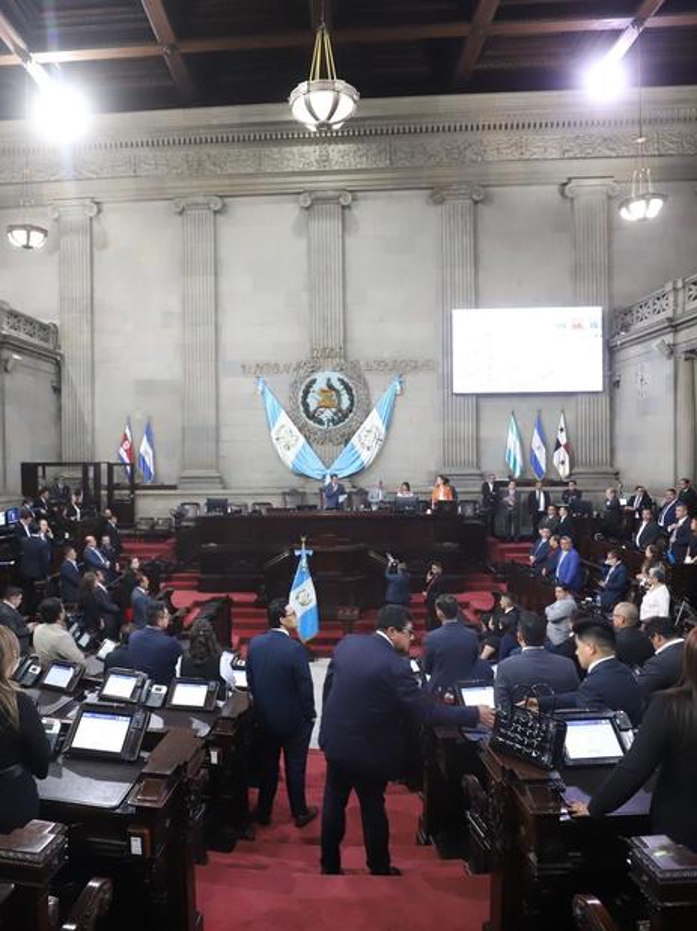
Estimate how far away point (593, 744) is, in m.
3.350
